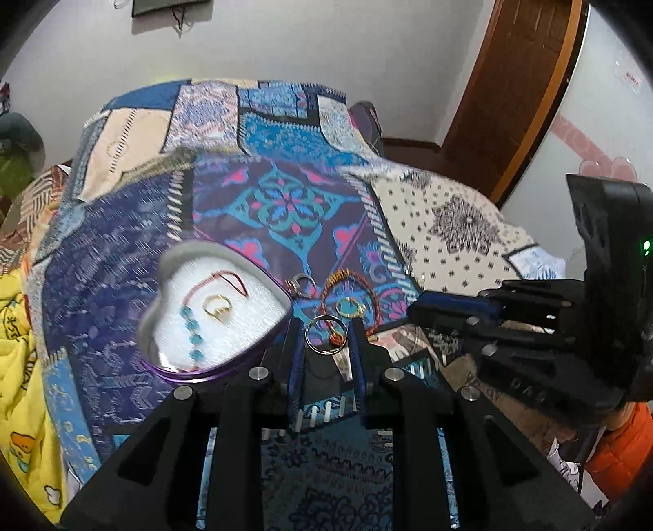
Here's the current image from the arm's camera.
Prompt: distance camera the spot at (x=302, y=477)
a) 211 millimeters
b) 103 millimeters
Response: b)

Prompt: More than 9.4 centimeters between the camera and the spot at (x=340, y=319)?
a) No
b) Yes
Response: b)

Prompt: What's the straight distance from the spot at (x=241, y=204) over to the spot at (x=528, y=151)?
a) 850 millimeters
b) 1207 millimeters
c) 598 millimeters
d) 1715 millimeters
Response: b)

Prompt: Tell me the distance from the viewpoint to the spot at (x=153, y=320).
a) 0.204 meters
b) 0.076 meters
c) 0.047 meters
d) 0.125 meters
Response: d)

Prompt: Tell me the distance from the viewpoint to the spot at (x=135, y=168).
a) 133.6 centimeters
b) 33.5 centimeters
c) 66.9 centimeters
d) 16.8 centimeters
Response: b)

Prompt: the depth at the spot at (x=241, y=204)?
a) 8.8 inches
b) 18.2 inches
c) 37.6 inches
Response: a)

